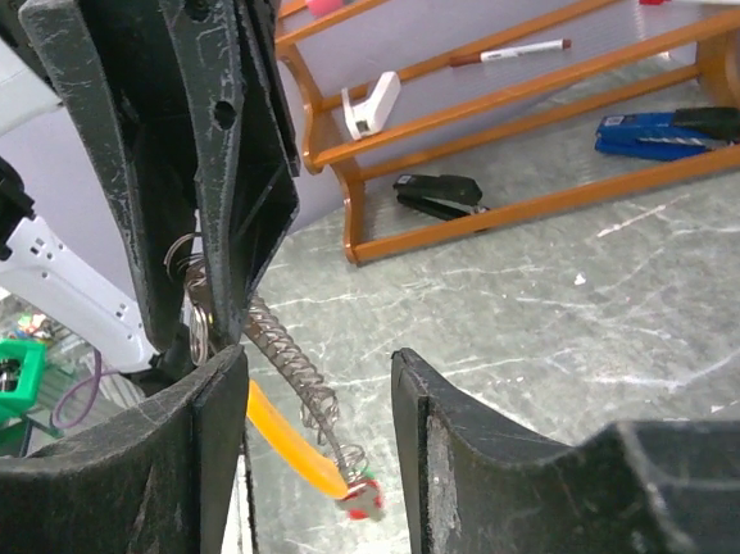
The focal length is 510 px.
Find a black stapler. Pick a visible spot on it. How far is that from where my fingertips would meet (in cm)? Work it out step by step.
Where the fingertips would meet: pixel (328, 351), depth ~ 14.9 cm
Black stapler: pixel (439, 191), depth ~ 66.8 cm
Forward = object depth - fingertip depth = 66.8 - 14.9 = 51.9 cm
Right of the fingertips ~ 13.6 cm
Down from the fingertips ~ -15.2 cm
Total distance = sqrt(forward**2 + right**2 + down**2) = sqrt(51.9**2 + 13.6**2 + (-15.2)**2) = 55.8 cm
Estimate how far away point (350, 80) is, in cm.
70.1
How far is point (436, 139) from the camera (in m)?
0.776
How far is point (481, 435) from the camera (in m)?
0.078
